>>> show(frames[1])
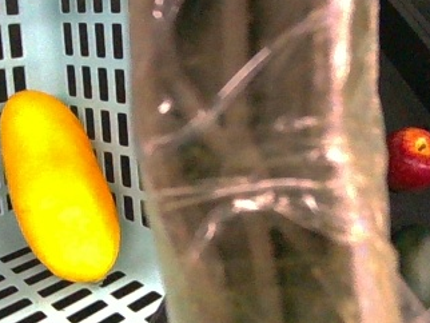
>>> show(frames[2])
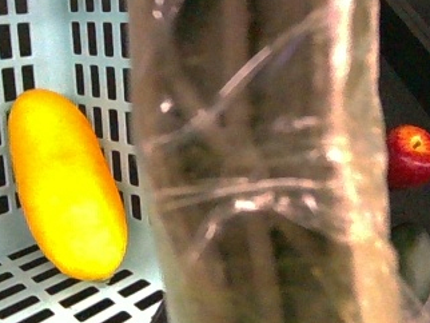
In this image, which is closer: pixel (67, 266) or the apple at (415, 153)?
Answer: Pixel (67, 266)
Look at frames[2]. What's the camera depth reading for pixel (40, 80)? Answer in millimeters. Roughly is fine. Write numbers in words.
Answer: Three hundred forty-two millimetres
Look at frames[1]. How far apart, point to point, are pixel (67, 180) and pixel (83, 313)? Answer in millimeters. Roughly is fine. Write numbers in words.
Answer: Seventy-three millimetres
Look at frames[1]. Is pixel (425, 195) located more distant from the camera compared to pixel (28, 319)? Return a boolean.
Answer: True
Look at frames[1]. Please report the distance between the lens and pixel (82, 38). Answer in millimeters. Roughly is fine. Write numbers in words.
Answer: Three hundred nineteen millimetres
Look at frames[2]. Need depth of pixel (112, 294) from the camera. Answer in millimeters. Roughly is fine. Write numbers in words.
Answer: Three hundred two millimetres
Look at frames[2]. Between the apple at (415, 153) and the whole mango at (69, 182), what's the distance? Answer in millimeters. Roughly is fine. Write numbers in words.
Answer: Five hundred one millimetres
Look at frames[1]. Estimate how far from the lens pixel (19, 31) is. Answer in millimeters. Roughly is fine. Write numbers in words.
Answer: Three hundred twenty-two millimetres
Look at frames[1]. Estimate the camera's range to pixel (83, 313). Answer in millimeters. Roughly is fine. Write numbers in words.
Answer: Two hundred ninety-two millimetres
